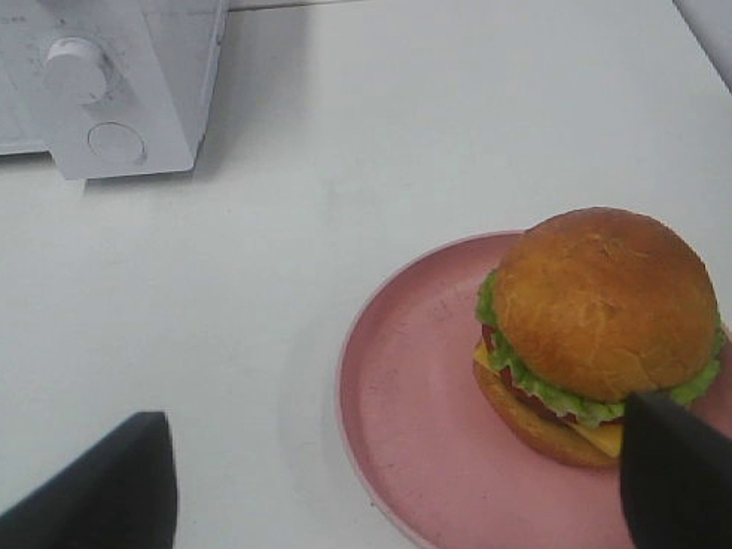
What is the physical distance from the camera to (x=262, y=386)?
1.394ft

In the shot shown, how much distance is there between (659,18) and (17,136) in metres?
0.521

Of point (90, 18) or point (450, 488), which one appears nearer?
point (450, 488)

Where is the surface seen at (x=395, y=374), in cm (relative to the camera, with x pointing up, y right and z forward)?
(-5.5, 1.6, 41.3)

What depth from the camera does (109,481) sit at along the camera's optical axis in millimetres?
95

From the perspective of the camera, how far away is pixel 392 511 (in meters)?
0.360

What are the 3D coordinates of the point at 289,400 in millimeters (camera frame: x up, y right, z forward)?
(-70, -43, 417)

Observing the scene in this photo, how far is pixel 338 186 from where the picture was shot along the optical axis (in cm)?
53.0

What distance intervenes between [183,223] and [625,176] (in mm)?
309

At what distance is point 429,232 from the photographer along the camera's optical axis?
0.492 m

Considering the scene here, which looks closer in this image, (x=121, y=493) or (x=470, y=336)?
(x=121, y=493)

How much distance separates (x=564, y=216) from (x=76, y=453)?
0.938 ft

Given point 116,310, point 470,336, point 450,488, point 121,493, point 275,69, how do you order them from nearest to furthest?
point 121,493, point 450,488, point 470,336, point 116,310, point 275,69

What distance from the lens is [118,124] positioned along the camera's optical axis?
19.51 inches

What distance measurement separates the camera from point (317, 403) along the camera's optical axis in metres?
0.414

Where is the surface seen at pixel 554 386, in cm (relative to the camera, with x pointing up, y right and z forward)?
(-5.1, 8.6, 33.7)

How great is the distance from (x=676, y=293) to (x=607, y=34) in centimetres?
37.9

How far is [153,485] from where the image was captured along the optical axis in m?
0.109

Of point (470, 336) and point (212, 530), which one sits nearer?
point (212, 530)

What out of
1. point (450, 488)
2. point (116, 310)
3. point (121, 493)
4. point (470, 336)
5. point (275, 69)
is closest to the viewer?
point (121, 493)

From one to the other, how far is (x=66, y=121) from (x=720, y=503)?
0.485 meters

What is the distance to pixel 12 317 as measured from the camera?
18.76 inches

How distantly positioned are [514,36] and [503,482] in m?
0.414
